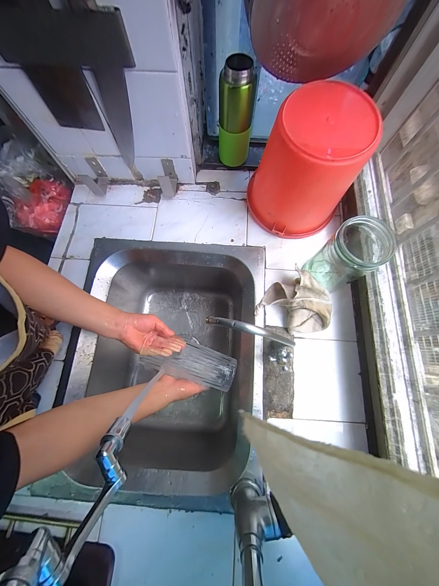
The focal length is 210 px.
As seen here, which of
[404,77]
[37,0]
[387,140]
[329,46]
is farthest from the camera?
[387,140]

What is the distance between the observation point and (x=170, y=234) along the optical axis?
501 millimetres

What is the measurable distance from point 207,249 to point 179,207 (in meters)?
0.14

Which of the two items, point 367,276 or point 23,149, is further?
point 23,149

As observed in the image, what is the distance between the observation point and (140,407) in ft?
1.26

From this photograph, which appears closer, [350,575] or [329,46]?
[350,575]

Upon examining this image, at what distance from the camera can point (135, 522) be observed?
0.35 metres

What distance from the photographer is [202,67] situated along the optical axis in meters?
0.40

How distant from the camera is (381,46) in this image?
380 millimetres

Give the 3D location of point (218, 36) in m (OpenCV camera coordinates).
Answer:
(-0.001, -0.498, 0.408)

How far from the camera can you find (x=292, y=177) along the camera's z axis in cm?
36.5

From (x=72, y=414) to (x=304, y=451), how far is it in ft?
1.07

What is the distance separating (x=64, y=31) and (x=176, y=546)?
777mm

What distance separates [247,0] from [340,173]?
0.980ft

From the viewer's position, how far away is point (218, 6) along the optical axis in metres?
0.35

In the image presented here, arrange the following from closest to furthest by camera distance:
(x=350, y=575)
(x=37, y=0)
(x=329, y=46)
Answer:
(x=350, y=575) → (x=37, y=0) → (x=329, y=46)

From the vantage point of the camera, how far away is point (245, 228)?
1.661 ft

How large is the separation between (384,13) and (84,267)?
0.66m

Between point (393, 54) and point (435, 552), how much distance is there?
0.64 meters

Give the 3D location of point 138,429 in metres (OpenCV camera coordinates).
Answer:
(-0.211, 0.356, 0.548)

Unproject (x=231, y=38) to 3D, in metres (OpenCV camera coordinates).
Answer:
(0.022, -0.493, 0.407)

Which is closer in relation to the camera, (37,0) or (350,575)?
(350,575)

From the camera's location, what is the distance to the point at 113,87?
0.34 metres
